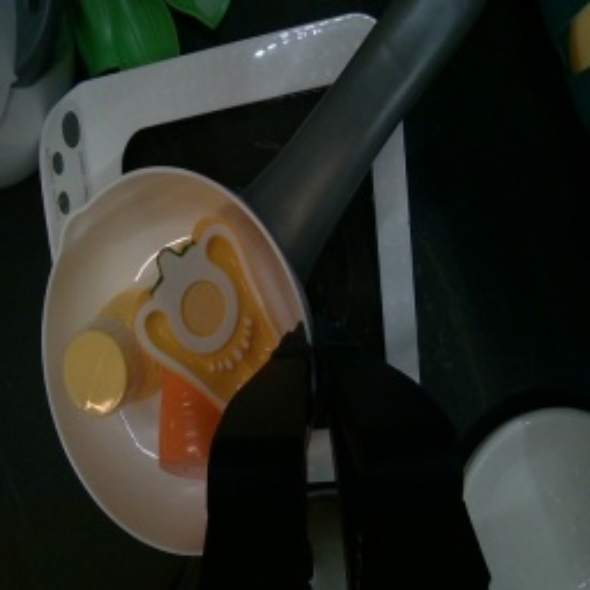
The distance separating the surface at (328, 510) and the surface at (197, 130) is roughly 14.4 cm.
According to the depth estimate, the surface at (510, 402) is 17.5 cm from the camera.
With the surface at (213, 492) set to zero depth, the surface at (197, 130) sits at 9.7 cm.
